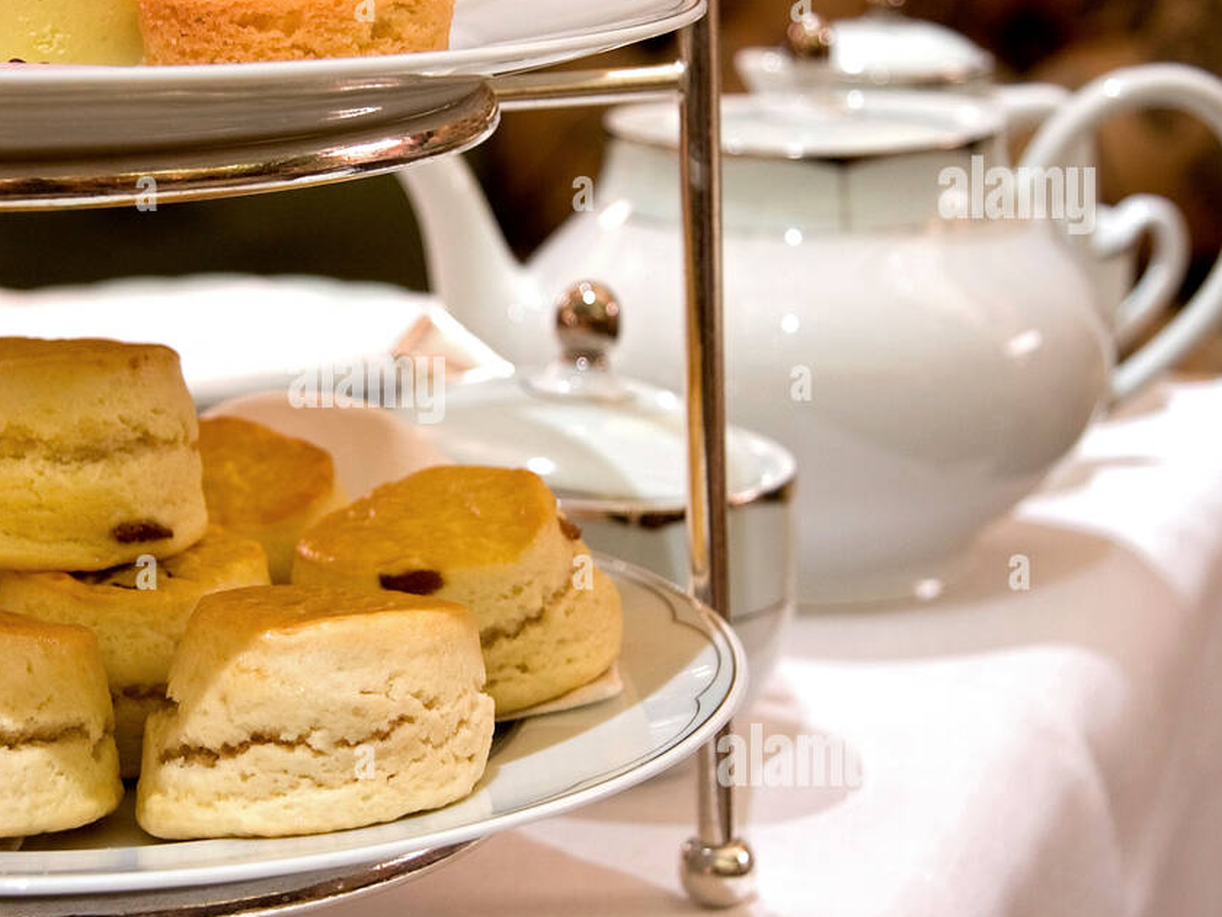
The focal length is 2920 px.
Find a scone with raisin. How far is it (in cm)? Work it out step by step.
Position in the image: (314, 715)
Endpoints: (144, 757), (480, 674)
Size in the image = √((480 - 144)² + (757 - 674)²) = 346 px
Real size ≈ 5.9 cm
Distance = focal length × real size / size in the image = 2920 × 5.9 / 346 = 49.8 cm
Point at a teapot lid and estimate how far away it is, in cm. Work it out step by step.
Position in the image: (822, 124)
Endpoints: (604, 124), (1001, 121)
Size in the image = √((1001 - 604)² + (124 - 121)²) = 397 px
Real size ≈ 10.6 cm
Distance = focal length × real size / size in the image = 2920 × 10.6 / 397 = 78.0 cm
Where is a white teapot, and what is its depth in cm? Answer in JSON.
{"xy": [876, 293], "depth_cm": 73.3}
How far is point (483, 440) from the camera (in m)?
0.66
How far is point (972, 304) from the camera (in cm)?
73.6
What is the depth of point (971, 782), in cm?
64.9
